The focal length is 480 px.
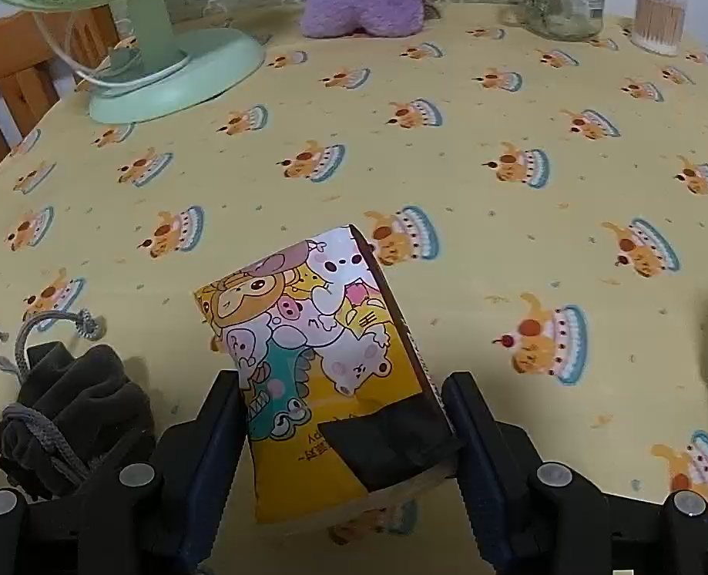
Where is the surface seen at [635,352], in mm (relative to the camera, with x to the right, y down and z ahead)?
(110, 26, 161)

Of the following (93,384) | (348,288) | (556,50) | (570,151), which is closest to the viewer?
(348,288)

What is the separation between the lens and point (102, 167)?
0.296m

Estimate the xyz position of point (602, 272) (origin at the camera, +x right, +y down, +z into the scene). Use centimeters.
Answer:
(10.9, -0.6, 18.9)

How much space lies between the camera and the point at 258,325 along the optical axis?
0.374 feet

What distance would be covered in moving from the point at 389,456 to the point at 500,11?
0.500 metres

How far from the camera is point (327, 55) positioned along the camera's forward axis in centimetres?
38.2

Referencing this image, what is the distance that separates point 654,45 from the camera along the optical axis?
0.357 metres

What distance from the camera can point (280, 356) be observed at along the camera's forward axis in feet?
0.356

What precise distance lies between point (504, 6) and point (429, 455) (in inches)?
20.27

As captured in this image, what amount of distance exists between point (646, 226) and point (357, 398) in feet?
0.608

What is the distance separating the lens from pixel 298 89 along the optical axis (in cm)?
33.7

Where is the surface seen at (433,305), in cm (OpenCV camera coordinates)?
(3.2, 0.7, 18.8)

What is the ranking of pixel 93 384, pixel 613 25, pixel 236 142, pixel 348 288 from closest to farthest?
pixel 348 288 < pixel 93 384 < pixel 236 142 < pixel 613 25

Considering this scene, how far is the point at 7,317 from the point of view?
208 millimetres

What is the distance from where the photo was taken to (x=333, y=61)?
1.210 ft

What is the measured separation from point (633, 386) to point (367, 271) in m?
0.111

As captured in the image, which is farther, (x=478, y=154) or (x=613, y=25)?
(x=613, y=25)

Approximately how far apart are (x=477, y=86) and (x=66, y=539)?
34.4cm

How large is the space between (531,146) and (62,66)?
629mm

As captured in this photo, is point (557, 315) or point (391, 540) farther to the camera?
point (557, 315)

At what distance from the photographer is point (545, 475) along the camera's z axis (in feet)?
0.250

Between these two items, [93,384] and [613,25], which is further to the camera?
[613,25]
